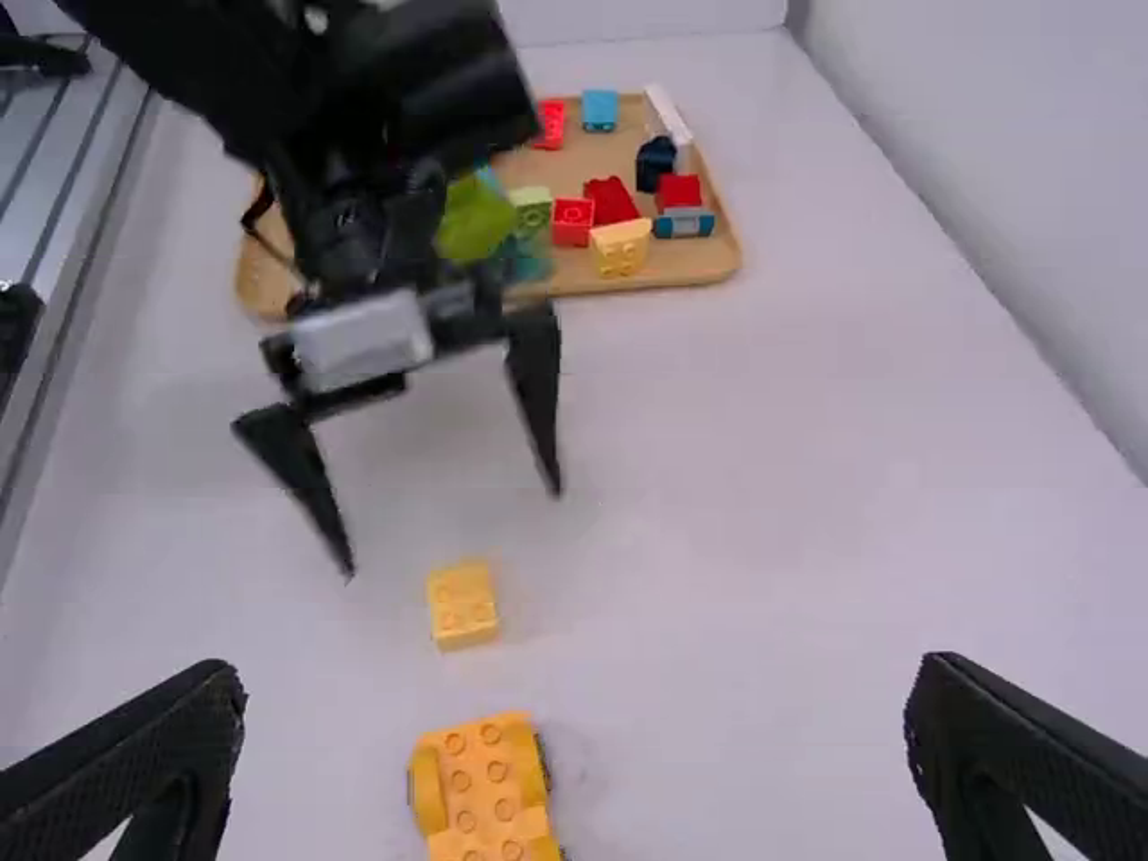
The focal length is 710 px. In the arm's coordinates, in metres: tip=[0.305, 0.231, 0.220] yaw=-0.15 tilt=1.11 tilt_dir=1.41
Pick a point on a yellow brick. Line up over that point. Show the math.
Yellow brick: at (460, 592)
Going straight down, the gripper lands: below the picture
Offset right in the picture ≈ -0.057 m
Offset up in the picture ≈ 0.128 m
Picture right, in the arm's axes = (cos(yaw), sin(yaw)) = (cos(-0.15), sin(-0.15)) = (0.989, -0.149)
Picture up, in the arm's axes = (-sin(yaw), cos(yaw)) = (0.149, 0.989)
Move = offset right * picture right + offset up * picture up = -0.057 * (0.989, -0.149) + 0.128 * (0.149, 0.989) = (-0.037, 0.135) m
New position = tip + move = (0.305, 0.231) + (-0.037, 0.135) = (0.268, 0.366) m
Length of the move = sqrt((-0.037)^2 + 0.135^2) = 0.140 m
Lined up already (within 0.02 m)? 0.140 >= 0.02, so no
